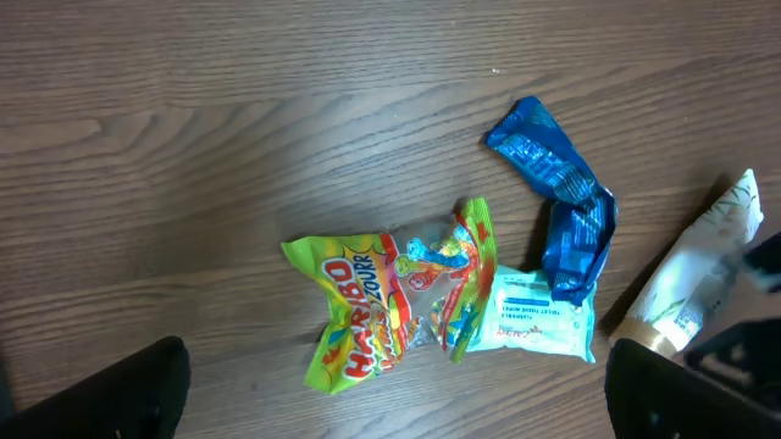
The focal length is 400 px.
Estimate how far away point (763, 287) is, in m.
0.32
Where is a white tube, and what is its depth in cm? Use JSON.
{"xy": [685, 292], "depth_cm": 35.7}
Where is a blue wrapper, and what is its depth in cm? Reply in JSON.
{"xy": [527, 138], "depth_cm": 32.1}
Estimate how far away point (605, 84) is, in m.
0.36
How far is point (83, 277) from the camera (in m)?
0.30
